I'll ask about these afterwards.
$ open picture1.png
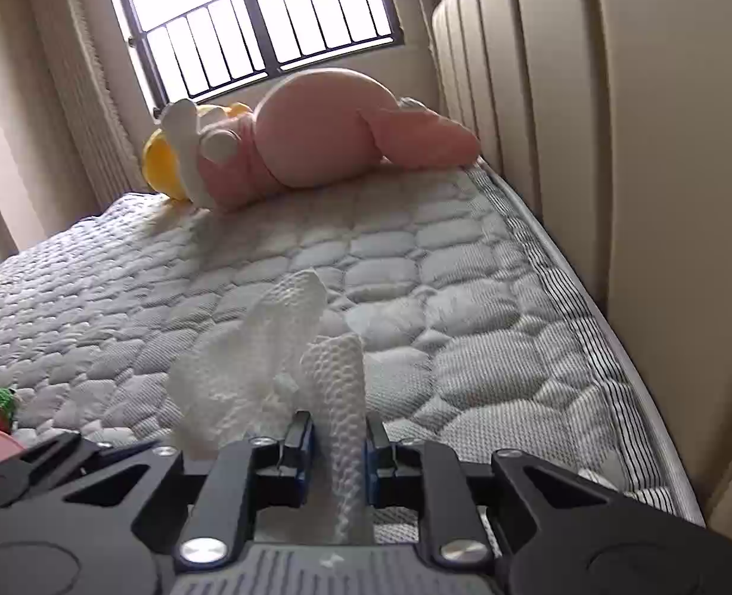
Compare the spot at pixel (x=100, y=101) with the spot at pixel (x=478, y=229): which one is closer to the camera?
Comparing the spot at pixel (x=100, y=101) and the spot at pixel (x=478, y=229), the smaller distance from the camera belongs to the spot at pixel (x=478, y=229).
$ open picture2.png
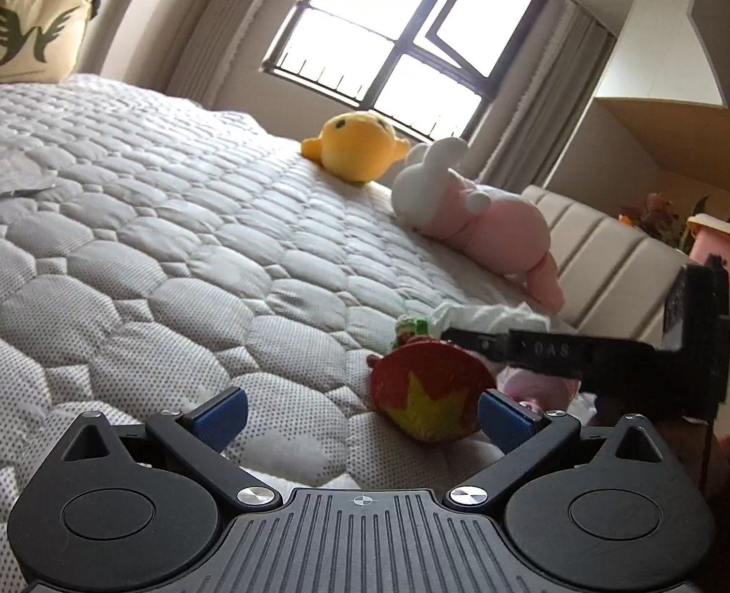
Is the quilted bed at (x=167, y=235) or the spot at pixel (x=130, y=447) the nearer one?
For the quilted bed at (x=167, y=235) versus the spot at pixel (x=130, y=447), closer to the camera is the spot at pixel (x=130, y=447).
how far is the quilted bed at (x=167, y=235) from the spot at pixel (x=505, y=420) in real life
The spot at pixel (x=505, y=420) and the quilted bed at (x=167, y=235) sit about 0.9 feet from each other.
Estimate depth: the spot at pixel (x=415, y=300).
The spot at pixel (x=415, y=300) has a depth from the camera of 1.4 feet.
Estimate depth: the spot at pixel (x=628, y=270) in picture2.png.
Measured from the camera, the spot at pixel (x=628, y=270) in picture2.png is 2.3 feet away.
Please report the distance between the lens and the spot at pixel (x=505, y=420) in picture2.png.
Seen from the camera, the spot at pixel (x=505, y=420) in picture2.png lies at a depth of 0.4 feet.
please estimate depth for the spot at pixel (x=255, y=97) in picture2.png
The camera depth at the spot at pixel (x=255, y=97) in picture2.png is 6.0 feet.
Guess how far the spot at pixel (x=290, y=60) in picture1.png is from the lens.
Relative to the camera, the spot at pixel (x=290, y=60) in picture1.png sits at a depth of 6.3 feet.
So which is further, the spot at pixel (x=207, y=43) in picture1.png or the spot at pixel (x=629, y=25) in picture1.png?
Of the two, the spot at pixel (x=207, y=43) in picture1.png and the spot at pixel (x=629, y=25) in picture1.png, the farther is the spot at pixel (x=207, y=43) in picture1.png.
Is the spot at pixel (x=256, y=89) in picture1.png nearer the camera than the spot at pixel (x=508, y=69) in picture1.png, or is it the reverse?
Between the spot at pixel (x=508, y=69) in picture1.png and the spot at pixel (x=256, y=89) in picture1.png, the nearer to the camera turns out to be the spot at pixel (x=508, y=69) in picture1.png.
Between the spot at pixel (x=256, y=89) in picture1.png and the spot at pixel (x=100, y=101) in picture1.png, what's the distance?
The vector from the spot at pixel (x=256, y=89) in picture1.png to the spot at pixel (x=100, y=101) in picture1.png has a length of 2.8 feet.
